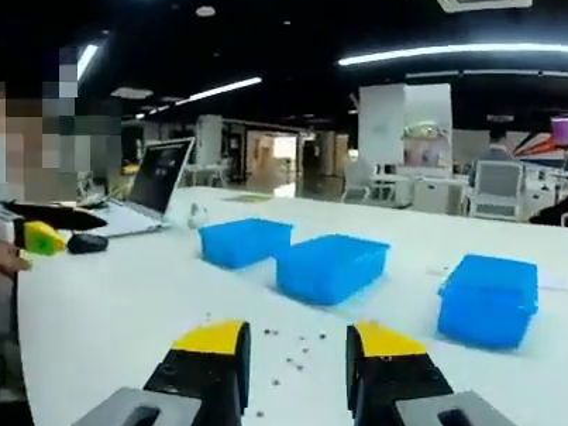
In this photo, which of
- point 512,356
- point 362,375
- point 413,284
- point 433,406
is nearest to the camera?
point 433,406

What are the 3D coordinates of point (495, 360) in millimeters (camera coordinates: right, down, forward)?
(211, 158, 220)

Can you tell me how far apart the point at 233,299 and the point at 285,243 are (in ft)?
0.748

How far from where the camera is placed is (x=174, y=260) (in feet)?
1.756

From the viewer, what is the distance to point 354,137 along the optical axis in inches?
196.37

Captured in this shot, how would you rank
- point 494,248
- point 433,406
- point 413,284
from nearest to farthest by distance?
point 433,406 → point 413,284 → point 494,248

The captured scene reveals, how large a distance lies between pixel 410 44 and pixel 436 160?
1.586 meters

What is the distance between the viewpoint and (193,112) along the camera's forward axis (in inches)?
193.16

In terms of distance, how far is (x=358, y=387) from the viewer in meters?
0.079

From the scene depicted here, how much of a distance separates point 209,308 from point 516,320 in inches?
14.32

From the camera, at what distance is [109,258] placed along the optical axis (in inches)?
19.92

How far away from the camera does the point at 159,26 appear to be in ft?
9.678

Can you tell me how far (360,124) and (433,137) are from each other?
64.84 inches

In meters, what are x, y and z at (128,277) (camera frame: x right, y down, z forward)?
(-0.254, 0.110, 0.436)

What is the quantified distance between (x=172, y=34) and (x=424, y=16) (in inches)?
122.30

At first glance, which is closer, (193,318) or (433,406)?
(433,406)

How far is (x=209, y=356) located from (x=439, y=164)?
13.548ft

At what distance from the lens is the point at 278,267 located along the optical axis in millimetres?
437

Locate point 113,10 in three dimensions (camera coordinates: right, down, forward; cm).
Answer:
(-199.9, -222.5, 238.9)

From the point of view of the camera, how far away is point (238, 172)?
16.341 feet

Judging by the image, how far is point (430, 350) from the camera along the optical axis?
0.865 ft

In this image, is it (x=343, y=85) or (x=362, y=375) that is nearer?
(x=362, y=375)

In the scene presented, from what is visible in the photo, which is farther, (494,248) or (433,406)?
(494,248)
